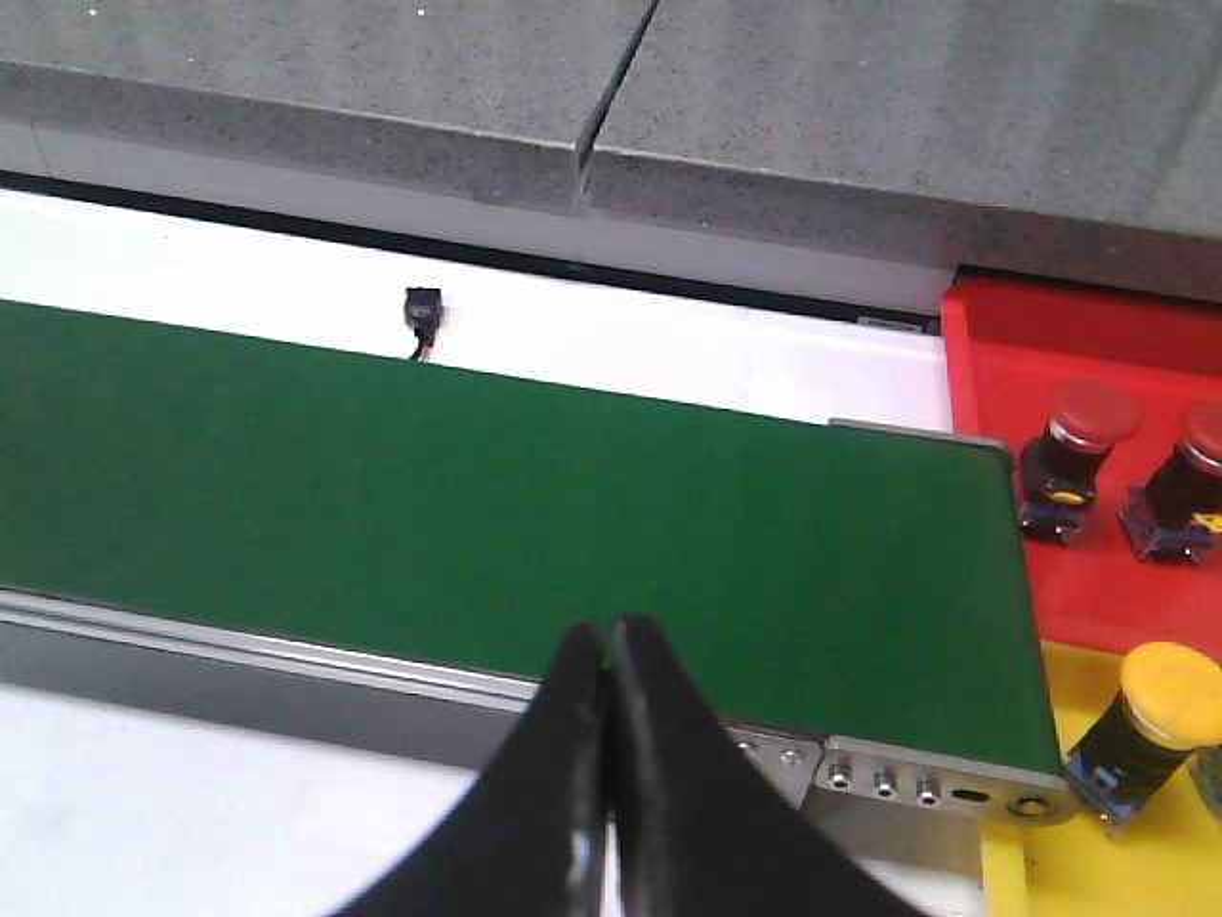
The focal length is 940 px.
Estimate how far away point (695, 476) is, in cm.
38.7
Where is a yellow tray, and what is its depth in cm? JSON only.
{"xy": [1066, 870], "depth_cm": 35.0}
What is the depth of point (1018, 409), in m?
0.53
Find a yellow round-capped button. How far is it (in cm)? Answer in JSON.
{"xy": [1169, 679], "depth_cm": 32.1}
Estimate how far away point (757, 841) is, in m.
0.07
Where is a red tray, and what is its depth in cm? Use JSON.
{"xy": [1020, 339], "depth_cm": 56.0}
